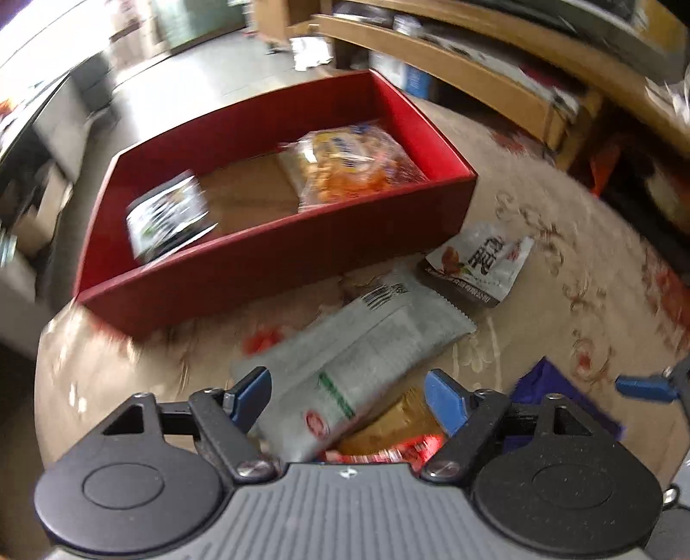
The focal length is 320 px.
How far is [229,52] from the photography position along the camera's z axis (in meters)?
1.305

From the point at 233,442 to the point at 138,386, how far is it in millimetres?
179

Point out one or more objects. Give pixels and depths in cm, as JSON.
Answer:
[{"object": "gold pack", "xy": [388, 422], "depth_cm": 16.9}, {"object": "white pack", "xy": [479, 263], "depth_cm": 21.0}, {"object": "red box", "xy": [276, 259], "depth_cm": 18.9}, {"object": "long grey snack pack", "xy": [358, 358], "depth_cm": 17.1}, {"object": "red pack", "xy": [388, 452], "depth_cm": 14.0}, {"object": "dark green pack", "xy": [168, 216], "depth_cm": 18.7}]

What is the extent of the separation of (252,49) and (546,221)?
1.764m

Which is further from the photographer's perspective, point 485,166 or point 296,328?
point 485,166

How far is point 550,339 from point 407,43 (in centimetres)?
52.0

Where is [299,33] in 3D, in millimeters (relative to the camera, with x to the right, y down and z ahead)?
(-149, -842, 749)

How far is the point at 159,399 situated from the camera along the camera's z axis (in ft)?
0.623

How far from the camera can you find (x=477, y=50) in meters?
0.349

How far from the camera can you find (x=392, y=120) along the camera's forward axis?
0.839 ft

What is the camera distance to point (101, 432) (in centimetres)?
6.0

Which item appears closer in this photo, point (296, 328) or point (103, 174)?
point (296, 328)

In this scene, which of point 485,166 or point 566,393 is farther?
point 485,166

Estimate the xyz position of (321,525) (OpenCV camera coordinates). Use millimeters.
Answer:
(-4, 39, 45)

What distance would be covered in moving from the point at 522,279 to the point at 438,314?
0.292 feet

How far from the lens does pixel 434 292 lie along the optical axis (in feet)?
0.635

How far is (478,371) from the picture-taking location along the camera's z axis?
0.618 feet

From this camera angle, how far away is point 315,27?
730mm
